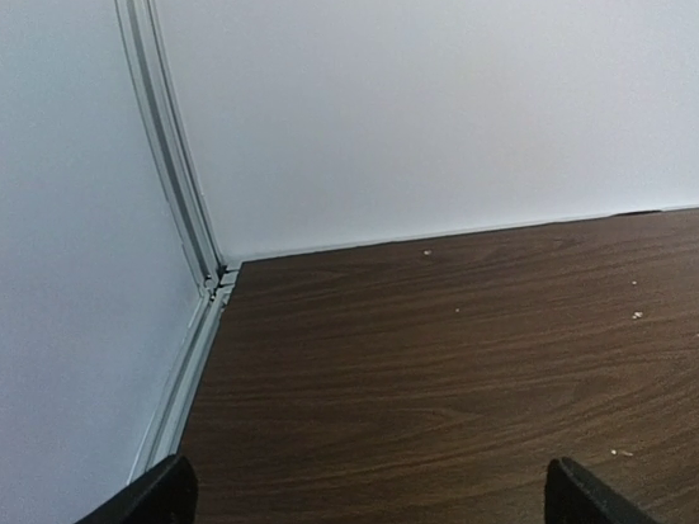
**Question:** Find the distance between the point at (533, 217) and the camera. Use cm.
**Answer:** 48.3 cm.

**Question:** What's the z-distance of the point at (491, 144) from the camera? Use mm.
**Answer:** 442 mm.

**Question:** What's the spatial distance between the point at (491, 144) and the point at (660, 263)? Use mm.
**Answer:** 223 mm.

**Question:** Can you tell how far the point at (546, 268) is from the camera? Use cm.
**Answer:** 37.9 cm.

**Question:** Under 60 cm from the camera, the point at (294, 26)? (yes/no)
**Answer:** Yes.

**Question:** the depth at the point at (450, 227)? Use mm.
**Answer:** 491 mm.

